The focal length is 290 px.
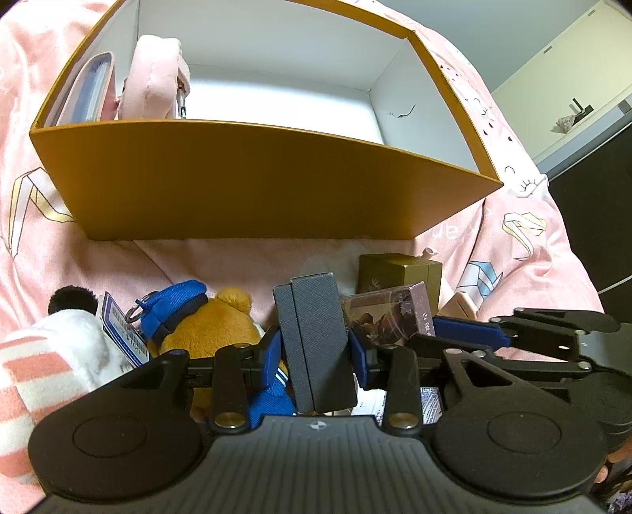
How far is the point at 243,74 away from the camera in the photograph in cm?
27.3

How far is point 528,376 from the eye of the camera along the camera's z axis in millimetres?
105

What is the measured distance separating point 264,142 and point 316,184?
49 millimetres

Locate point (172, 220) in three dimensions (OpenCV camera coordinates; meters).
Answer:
(-0.092, -0.028, 0.170)

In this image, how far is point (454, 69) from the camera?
0.816 m

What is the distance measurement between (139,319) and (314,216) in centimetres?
13.6

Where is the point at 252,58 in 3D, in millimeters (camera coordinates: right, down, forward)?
(-73, -231, 266)

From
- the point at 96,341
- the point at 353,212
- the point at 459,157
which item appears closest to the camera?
the point at 96,341

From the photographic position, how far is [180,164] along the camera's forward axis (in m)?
0.122

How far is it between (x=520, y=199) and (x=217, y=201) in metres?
0.381

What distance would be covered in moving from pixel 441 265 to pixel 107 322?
0.770ft

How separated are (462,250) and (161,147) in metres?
0.307

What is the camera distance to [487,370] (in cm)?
7.7

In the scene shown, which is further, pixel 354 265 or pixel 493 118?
pixel 493 118

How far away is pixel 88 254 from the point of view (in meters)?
0.155

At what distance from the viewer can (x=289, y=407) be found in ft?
0.465

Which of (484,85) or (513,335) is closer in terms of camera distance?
(513,335)

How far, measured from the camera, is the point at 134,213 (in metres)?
0.151

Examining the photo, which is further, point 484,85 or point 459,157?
point 484,85

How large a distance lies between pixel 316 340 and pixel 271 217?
0.295ft

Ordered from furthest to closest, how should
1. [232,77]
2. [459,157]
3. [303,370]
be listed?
[232,77], [459,157], [303,370]

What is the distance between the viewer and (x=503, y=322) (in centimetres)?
16.5

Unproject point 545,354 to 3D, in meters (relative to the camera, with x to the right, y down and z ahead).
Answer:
(0.148, 0.058, 0.143)
